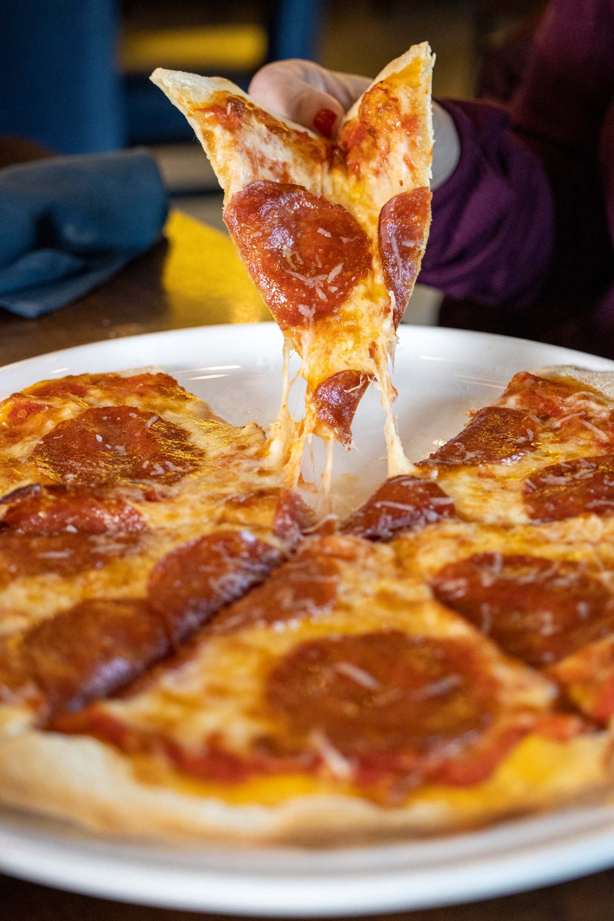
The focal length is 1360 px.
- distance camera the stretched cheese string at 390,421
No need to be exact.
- 47 centimeters
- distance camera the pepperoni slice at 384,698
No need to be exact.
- 36 centimeters
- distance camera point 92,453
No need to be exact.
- 47 centimeters
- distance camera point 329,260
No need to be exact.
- 48 centimeters
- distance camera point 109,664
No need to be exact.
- 37 centimeters
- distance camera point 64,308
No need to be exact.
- 64 centimeters
